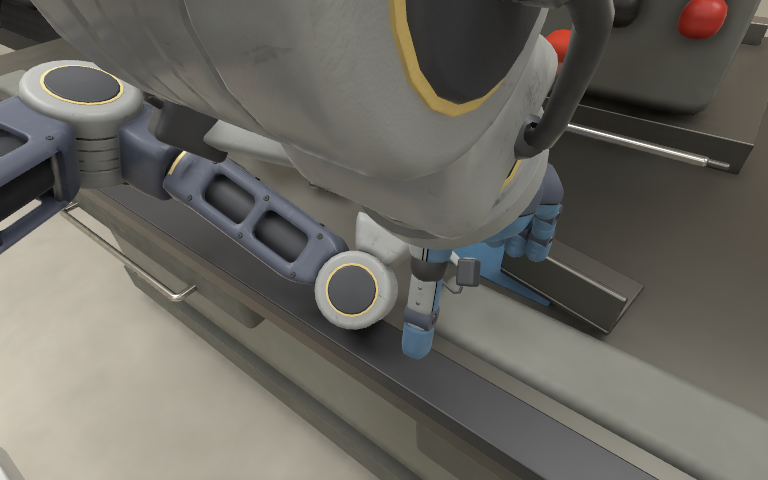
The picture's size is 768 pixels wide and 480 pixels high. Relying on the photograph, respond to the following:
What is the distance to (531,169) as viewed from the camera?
131mm

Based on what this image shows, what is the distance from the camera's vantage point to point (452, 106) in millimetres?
66

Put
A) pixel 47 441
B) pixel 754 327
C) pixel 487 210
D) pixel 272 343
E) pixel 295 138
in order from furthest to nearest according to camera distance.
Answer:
pixel 47 441 → pixel 272 343 → pixel 754 327 → pixel 487 210 → pixel 295 138

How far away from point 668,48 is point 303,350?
0.859 m

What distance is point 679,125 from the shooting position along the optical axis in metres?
0.672

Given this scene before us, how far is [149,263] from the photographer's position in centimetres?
143.2

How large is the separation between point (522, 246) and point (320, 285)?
0.190m

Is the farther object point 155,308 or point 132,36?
point 155,308

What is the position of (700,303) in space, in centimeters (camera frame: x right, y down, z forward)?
(33.9, 6.8, 48.5)

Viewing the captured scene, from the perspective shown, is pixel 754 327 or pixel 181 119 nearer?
pixel 181 119

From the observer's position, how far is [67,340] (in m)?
1.551

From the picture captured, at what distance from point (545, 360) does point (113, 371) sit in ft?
4.837

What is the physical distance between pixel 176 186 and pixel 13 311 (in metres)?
1.716

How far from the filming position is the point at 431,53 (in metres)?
0.054

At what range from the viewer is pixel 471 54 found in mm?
61

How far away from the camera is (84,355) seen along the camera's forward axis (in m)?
1.502

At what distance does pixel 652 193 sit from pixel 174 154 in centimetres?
61.1

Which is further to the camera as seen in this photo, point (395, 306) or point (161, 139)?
point (395, 306)

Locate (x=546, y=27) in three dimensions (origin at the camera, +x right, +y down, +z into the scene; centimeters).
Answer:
(25.9, -33.9, 72.2)

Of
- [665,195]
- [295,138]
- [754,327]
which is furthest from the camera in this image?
[665,195]

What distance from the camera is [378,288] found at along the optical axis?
39.9cm

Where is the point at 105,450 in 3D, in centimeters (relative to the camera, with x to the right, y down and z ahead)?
(-77.4, 58.5, 125.9)

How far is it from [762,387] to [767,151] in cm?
46.8
